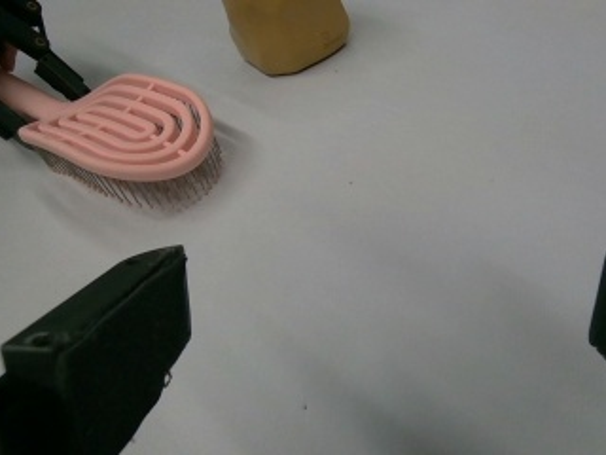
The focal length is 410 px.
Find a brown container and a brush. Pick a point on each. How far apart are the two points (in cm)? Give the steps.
Brown container: at (285, 29), depth: about 26.6 cm
Brush: at (124, 127), depth: about 22.5 cm
Offset in the image plane: about 11.0 cm
Depth offset = 26.6 - 22.5 = 4.1 cm
Distance = sqrt(offset in the image plane^2 + depth offset^2) = sqrt(11.0^2 + 4.1^2) = 11.7 cm
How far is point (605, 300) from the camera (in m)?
0.085
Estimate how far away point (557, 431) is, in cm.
12.8
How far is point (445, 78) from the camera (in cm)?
26.2
